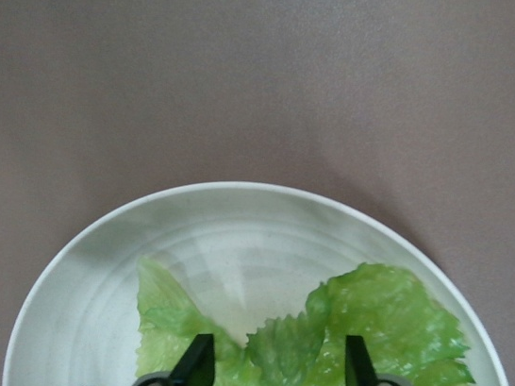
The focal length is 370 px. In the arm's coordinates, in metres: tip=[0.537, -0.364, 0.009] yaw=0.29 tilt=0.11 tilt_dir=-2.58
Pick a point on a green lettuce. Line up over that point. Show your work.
Green lettuce: at (307, 371)
Going straight down, the gripper lands at: (278, 366)
Gap right in the image ~ 0.014 m
Gap up in the image ~ 0.000 m
Image right, in the arm's axes = (cos(yaw), sin(yaw)) = (cos(0.29), sin(0.29)) = (0.958, 0.286)
Image up, in the arm's axes = (-sin(yaw), cos(yaw)) = (-0.286, 0.958)
Move = gap right * image right + gap up * image up = 0.014 * (0.958, 0.286) + 0.000 * (-0.286, 0.958) = (0.013, 0.004) m
Target = tip + move = (0.537, -0.364) + (0.013, 0.004) = (0.550, -0.360) m
Distance to move = sqrt(0.013**2 + 0.004**2) = 0.014 m
Already lined up (within 0.02 m)? 0.014 < 0.02, so yes
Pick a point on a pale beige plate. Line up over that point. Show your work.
Pale beige plate: at (100, 281)
Going straight down, the gripper lands at: (278, 366)
Gap right in the image ~ -0.080 m
Gap up in the image ~ 0.040 m
Image right, in the arm's axes = (cos(yaw), sin(yaw)) = (cos(0.29), sin(0.29)) = (0.958, 0.286)
Image up, in the arm's axes = (-sin(yaw), cos(yaw)) = (-0.286, 0.958)
Move = gap right * image right + gap up * image up = -0.080 * (0.958, 0.286) + 0.040 * (-0.286, 0.958) = (-0.088, 0.015) m
Target = tip + move = (0.537, -0.364) + (-0.088, 0.015) = (0.449, -0.349) m
Distance to move = sqrt((-0.088)**2 + 0.015**2) = 0.089 m
Already lined up (within 0.02 m)? 0.089 >= 0.02, so no
